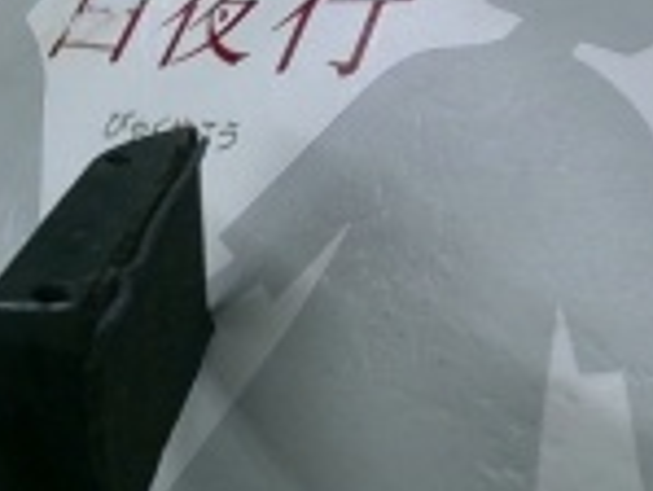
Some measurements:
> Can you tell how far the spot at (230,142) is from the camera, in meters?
about 0.119 m
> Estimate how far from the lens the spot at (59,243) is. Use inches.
about 3.0 in
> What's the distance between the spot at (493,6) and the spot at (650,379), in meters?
about 0.046 m
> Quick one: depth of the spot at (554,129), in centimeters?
about 9.2 cm
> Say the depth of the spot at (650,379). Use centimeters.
about 7.9 cm
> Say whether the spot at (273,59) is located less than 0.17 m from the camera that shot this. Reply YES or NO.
YES
